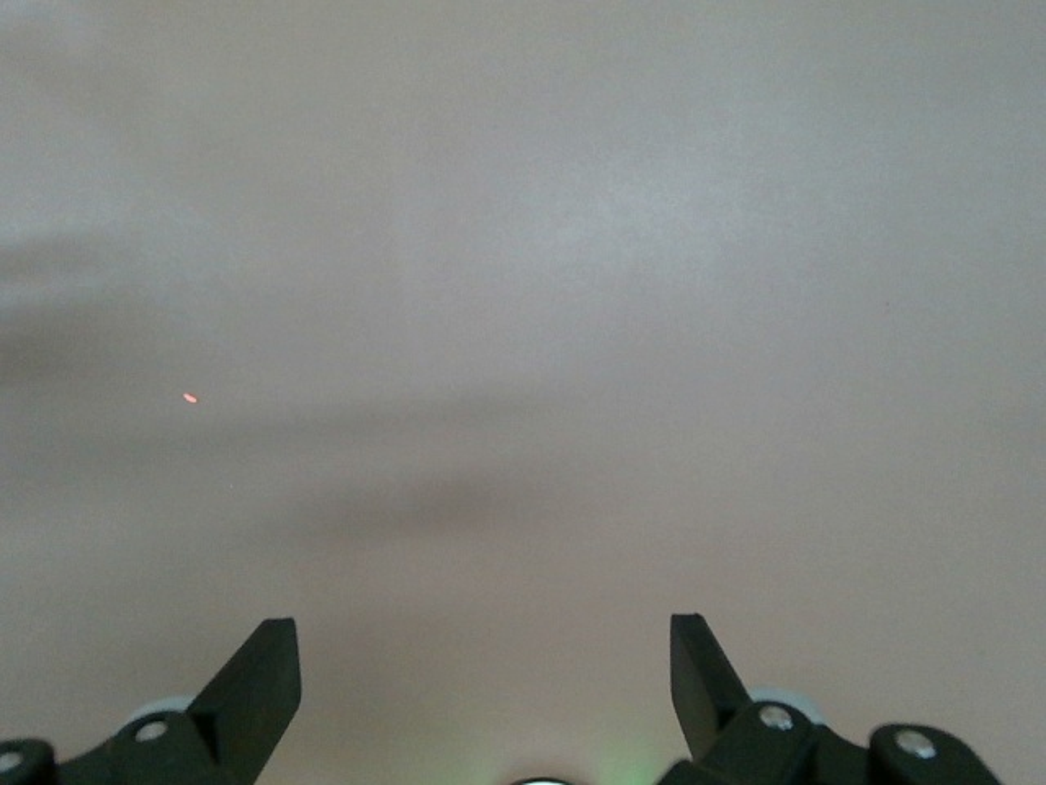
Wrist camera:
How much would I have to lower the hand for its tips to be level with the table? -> About 48 cm
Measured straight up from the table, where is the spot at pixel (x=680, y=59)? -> About 0 cm
